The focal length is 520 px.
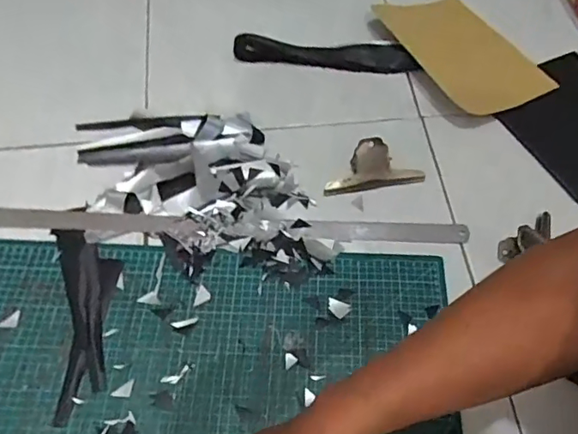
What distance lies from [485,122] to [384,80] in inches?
6.77

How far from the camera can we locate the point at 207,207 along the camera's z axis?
70.0 cm

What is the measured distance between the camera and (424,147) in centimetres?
75.3

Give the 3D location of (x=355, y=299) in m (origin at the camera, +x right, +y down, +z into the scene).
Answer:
(0.082, 0.101, 0.614)

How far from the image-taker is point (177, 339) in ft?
1.948

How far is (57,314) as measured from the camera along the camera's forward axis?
0.620m

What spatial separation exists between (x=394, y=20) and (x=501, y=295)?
0.642 m

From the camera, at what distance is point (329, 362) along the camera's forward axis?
1.869ft

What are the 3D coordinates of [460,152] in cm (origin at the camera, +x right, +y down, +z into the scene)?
(25.5, -9.2, 76.0)

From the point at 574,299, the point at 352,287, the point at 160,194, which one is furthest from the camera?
the point at 160,194

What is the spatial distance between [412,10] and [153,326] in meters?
0.640

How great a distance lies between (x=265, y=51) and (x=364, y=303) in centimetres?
44.9

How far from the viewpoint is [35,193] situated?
28.95 inches

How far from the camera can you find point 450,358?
33.6 cm

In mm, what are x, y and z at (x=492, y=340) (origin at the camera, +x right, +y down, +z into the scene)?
(137, 83, 328)

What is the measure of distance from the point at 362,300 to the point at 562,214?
1.046ft

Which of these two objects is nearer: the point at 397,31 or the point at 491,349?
the point at 491,349

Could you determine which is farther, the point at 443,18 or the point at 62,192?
the point at 443,18

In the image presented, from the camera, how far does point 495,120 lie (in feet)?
2.541

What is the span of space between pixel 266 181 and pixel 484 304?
43.1 centimetres

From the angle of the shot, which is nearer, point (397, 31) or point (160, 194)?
point (160, 194)

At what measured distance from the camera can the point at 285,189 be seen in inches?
28.33

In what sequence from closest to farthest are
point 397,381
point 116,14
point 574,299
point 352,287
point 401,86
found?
1. point 574,299
2. point 397,381
3. point 352,287
4. point 401,86
5. point 116,14
